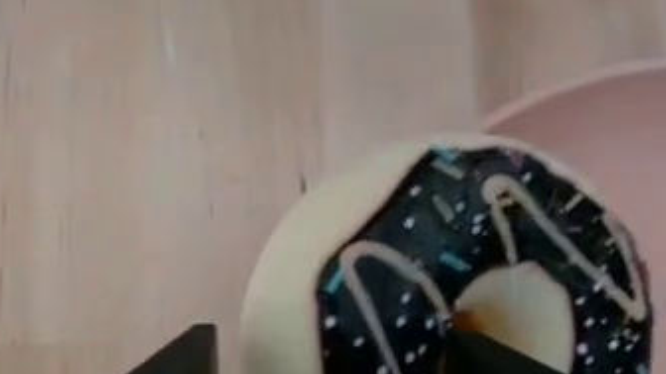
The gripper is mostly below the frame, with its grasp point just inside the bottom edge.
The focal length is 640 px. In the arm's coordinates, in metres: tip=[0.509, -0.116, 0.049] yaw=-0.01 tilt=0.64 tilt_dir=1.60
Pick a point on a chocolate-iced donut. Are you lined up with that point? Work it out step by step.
Chocolate-iced donut: pixel (419, 353)
Where the gripper would land, going straight down: (336, 361)
Offset right in the image ≈ 0.013 m
Offset up in the image ≈ 0.000 m
Image right, in the arm's axes = (cos(yaw), sin(yaw)) = (cos(-0.01), sin(-0.01)) = (1.000, -0.010)
Image up, in the arm's axes = (-sin(yaw), cos(yaw)) = (0.010, 1.000)
Move = offset right * image right + offset up * image up = 0.013 * (1.000, -0.010) + 0.000 * (0.010, 1.000) = (0.013, 0.000) m
Target = tip + move = (0.509, -0.116) + (0.013, 0.000) = (0.522, -0.116) m
Length of the move = sqrt(0.013^2 + 0.000^2) = 0.013 m
Lined up (within 0.02 m)? 0.013 < 0.02, so yes
